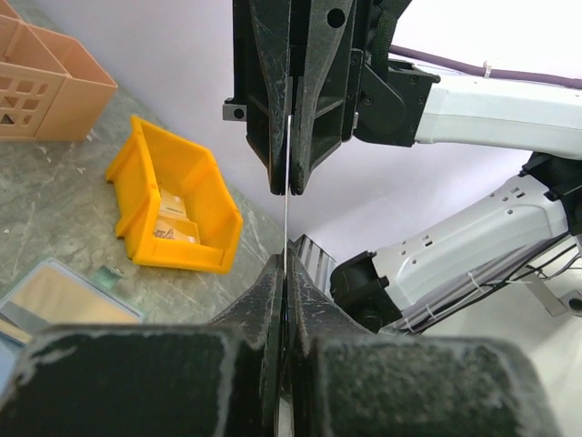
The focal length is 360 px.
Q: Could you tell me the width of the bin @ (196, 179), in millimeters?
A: Maybe 176 millimeters.
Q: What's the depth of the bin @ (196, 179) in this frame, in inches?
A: Maybe 19.5 inches.
